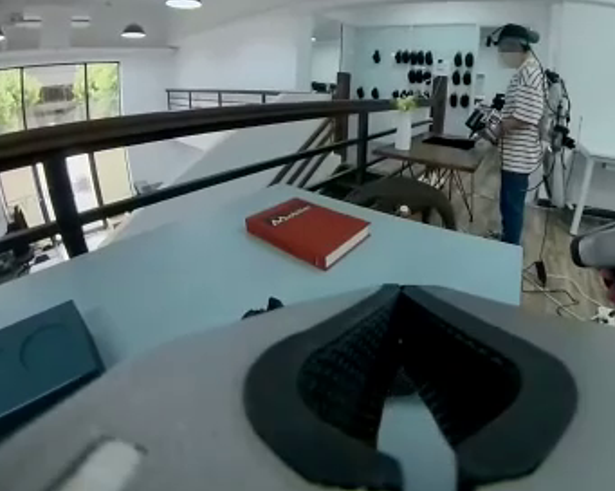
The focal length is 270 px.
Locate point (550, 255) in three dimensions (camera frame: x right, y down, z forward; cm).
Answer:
(174.6, 21.2, 156.3)

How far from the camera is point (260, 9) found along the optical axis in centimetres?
349.3

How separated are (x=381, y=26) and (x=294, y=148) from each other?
3.384m

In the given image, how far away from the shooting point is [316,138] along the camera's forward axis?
316.6cm

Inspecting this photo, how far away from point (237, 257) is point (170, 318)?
193 millimetres

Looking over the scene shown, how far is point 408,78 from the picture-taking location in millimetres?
4018

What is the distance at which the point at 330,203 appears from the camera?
834mm

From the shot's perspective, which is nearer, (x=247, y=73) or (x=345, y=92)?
(x=345, y=92)

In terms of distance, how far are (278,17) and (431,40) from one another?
2.704m

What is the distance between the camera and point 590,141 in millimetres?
1506

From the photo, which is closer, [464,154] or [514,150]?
[514,150]

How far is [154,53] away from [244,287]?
7588 mm

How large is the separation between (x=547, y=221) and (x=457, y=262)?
232.6cm

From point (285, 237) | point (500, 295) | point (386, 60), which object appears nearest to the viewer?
point (500, 295)

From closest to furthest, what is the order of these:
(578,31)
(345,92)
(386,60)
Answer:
(578,31), (345,92), (386,60)

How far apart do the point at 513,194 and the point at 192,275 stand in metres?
1.619

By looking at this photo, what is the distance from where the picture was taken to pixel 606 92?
3.934 feet

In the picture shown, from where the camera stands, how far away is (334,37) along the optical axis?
4281 millimetres

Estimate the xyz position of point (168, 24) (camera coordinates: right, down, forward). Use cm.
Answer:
(-374.6, -477.6, 514.3)

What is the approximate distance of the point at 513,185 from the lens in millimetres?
1267

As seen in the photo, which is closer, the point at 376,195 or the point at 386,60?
the point at 376,195

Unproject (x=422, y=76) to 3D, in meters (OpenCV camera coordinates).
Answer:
(1.932, -2.918, 3.843)

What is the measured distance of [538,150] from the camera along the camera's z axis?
109.2 cm
